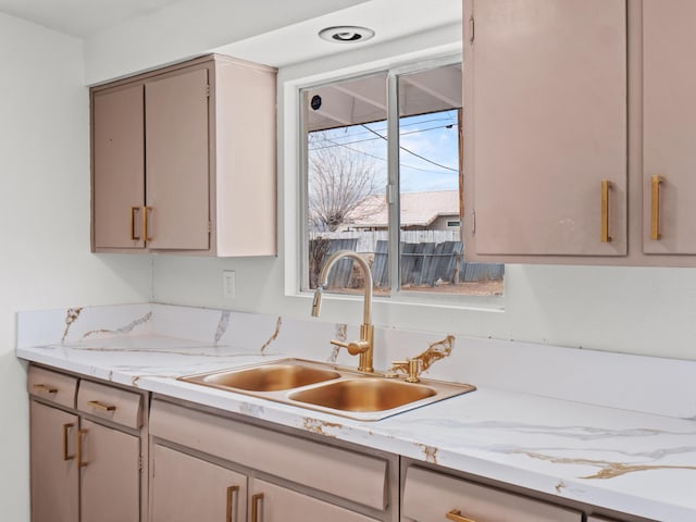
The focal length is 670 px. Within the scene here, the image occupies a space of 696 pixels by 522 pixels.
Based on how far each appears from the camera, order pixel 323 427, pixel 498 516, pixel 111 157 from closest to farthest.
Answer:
pixel 498 516 → pixel 323 427 → pixel 111 157

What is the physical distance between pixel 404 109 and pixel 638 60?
107 cm

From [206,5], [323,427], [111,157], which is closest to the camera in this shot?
[323,427]

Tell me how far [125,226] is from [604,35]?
2.06 metres

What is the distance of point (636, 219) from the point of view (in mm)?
1488

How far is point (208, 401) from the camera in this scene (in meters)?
1.97

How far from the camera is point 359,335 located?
2402mm

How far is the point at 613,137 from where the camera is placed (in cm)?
152

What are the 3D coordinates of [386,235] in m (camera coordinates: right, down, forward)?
(0.15, -0.10, 2.52)

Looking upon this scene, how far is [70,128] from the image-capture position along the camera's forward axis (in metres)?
2.98

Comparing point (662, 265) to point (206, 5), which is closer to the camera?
point (662, 265)

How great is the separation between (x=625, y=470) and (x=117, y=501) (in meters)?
1.81

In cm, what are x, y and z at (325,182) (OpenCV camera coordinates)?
(-9, -32, 273)

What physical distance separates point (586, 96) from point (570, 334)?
70 centimetres

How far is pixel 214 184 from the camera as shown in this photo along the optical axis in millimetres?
2496

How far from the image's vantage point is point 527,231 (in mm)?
1657

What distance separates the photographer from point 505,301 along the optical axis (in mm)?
2070

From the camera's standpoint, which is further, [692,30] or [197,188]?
[197,188]

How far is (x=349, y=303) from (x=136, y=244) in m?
0.98

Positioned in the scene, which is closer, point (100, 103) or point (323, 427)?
point (323, 427)

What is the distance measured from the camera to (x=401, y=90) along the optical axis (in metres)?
2.46

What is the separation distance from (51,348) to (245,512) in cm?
135

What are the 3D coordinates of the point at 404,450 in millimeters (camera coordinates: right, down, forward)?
(127, 432, 1521)
